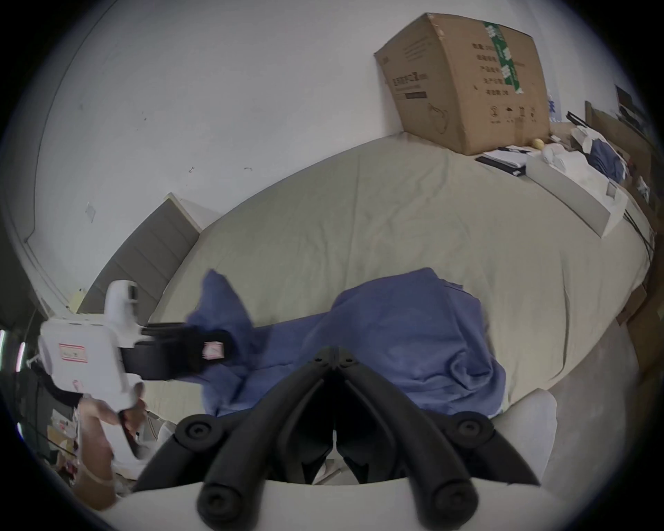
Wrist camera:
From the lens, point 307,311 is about 32 cm away.
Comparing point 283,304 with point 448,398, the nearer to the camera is point 448,398.
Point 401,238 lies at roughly 35 cm from the camera.
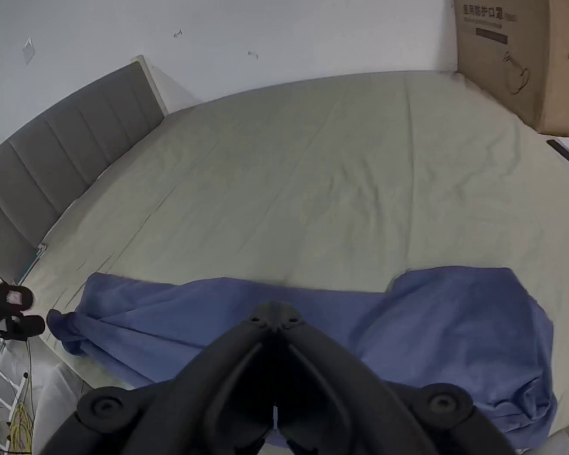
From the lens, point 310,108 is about 67 cm away.
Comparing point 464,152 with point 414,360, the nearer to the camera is point 414,360.
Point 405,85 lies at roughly 68 cm from the camera.
